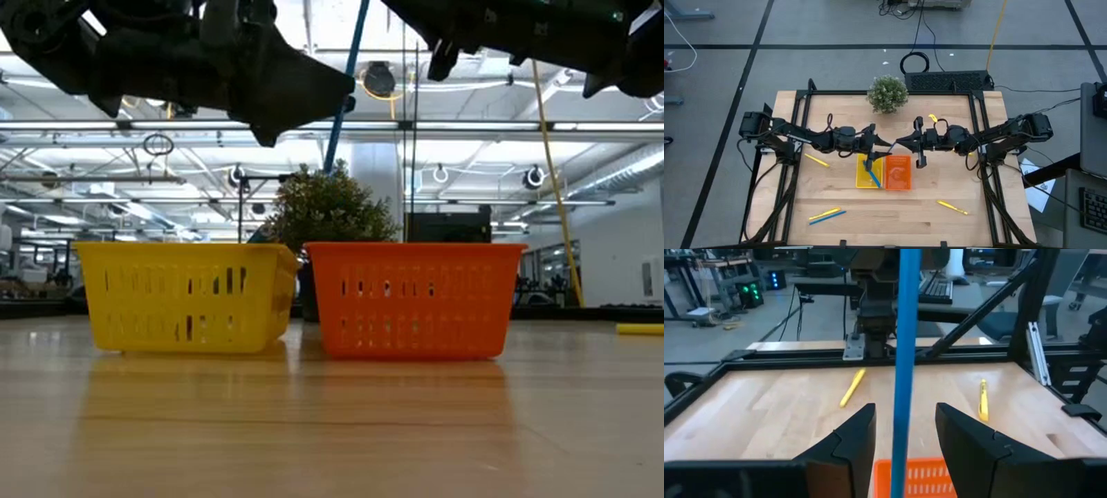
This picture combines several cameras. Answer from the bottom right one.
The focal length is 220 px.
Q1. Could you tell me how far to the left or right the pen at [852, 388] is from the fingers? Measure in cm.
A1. Roughly 8.3 cm left.

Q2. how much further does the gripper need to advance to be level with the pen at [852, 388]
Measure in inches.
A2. 13.1 in ahead.

